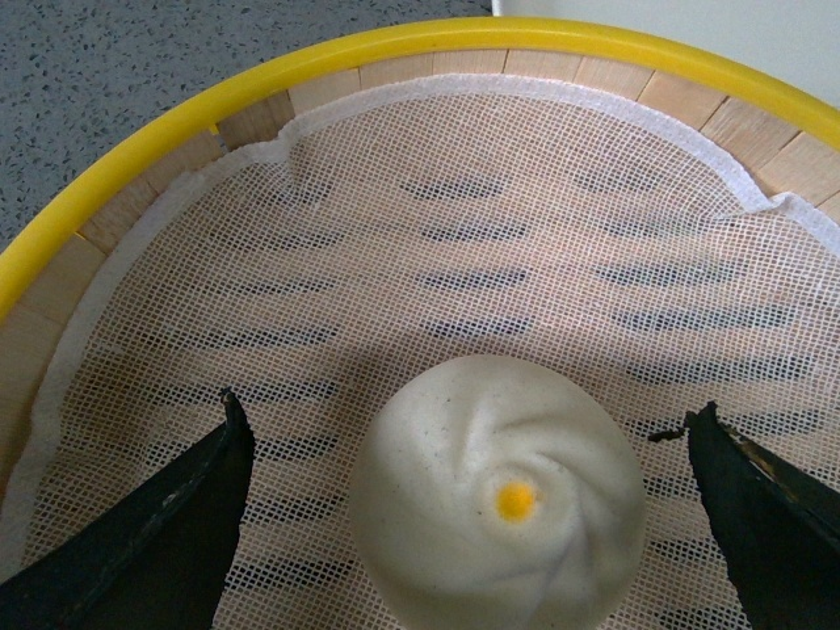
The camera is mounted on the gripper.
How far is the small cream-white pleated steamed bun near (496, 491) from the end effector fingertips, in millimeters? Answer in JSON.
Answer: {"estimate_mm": 19}
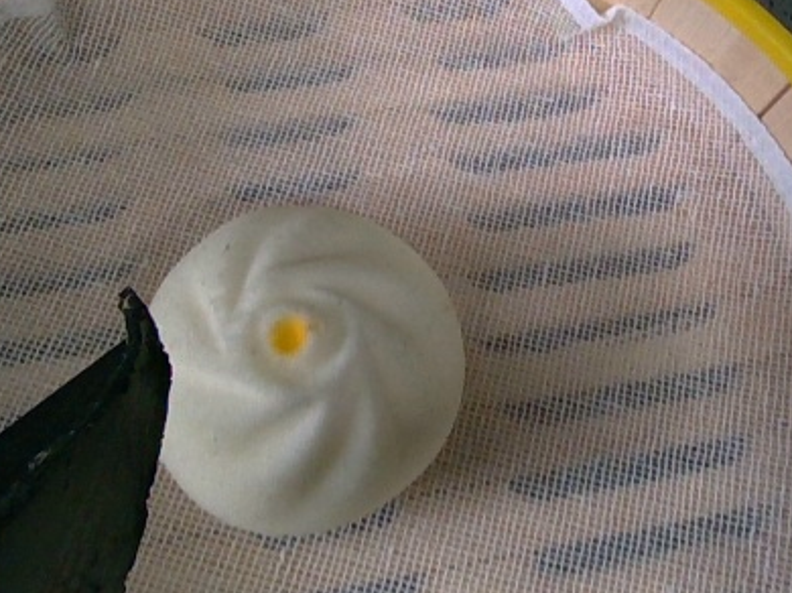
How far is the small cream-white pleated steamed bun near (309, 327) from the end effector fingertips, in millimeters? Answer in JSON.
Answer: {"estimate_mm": 36}
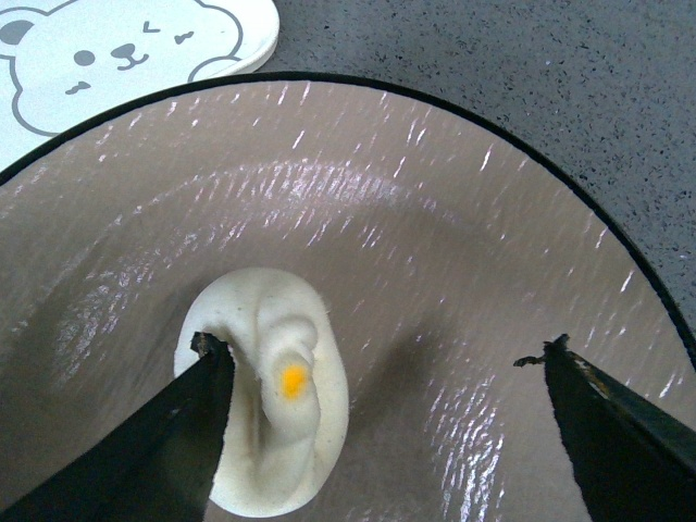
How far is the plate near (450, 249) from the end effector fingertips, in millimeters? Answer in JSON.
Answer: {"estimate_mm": 59}
